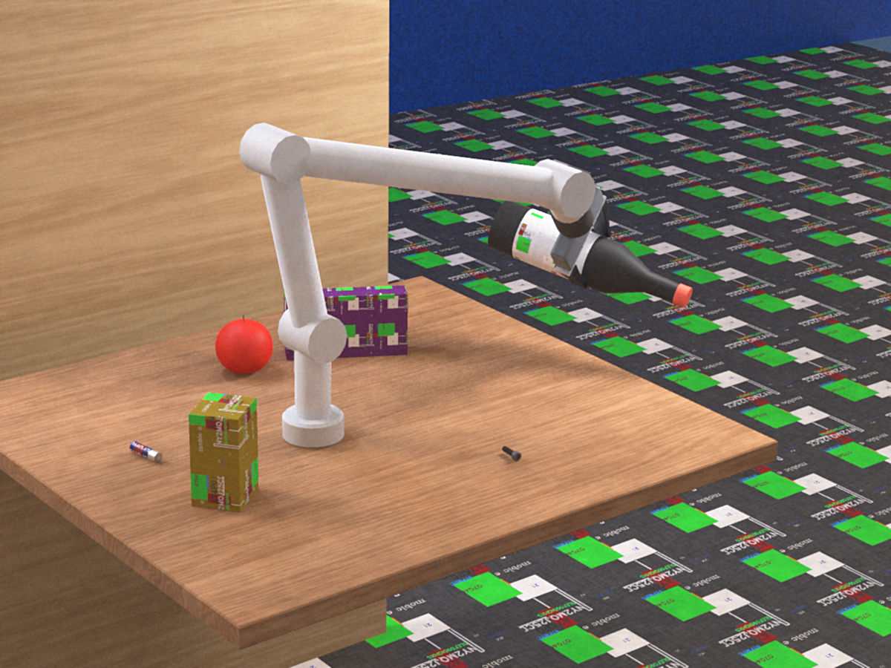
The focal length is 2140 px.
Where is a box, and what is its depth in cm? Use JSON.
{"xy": [223, 451], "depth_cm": 260.6}
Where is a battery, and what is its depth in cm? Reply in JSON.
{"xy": [145, 452], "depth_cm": 276.4}
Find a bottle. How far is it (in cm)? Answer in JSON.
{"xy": [592, 262], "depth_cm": 305.0}
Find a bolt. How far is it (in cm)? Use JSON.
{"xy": [512, 453], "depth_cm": 277.8}
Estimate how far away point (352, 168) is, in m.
2.676
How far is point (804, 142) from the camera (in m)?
6.643
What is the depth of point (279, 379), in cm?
302.2
